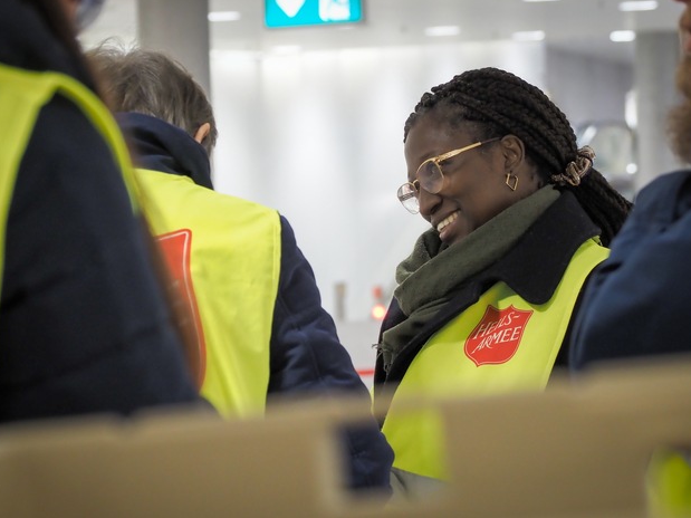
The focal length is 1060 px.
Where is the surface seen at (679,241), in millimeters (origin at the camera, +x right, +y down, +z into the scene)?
(325, -17, 1040)

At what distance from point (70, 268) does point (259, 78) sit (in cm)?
1398

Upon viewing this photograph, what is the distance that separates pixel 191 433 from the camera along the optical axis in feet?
1.27

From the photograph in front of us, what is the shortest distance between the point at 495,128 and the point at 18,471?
7.71 ft

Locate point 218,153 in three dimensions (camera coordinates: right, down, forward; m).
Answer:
(-1.72, -1.42, 14.34)

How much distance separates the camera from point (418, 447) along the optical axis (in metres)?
2.33

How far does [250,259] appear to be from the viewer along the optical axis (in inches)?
72.8

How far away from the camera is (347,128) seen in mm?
14662

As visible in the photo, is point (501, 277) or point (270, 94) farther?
point (270, 94)

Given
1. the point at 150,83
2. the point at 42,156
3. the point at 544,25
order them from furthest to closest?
the point at 544,25 → the point at 150,83 → the point at 42,156

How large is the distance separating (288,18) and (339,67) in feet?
20.7

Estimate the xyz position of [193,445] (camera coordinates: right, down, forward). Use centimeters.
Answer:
(-6, 7, 39)

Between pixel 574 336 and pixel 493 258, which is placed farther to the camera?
pixel 493 258

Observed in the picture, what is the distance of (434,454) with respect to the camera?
2227mm

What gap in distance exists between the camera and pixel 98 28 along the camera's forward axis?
11.2 m

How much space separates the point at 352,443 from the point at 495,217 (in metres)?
0.71

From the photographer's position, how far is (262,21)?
11706 mm

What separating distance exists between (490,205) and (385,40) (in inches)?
453

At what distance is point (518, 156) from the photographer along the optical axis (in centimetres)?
261

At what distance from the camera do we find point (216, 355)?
1.76 metres

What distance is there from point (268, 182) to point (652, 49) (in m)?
5.40

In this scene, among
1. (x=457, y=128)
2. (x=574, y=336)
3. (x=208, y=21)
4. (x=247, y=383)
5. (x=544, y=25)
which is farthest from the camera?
(x=544, y=25)

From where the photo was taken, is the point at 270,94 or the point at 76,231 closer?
the point at 76,231
